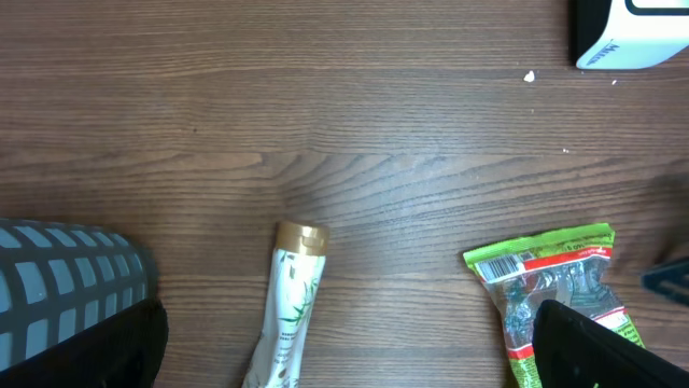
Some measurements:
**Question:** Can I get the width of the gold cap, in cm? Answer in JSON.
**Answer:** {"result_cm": 2.6}

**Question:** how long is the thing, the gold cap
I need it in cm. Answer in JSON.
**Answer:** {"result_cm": 4.6}

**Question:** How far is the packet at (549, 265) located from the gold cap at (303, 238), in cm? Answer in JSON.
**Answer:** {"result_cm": 23.4}

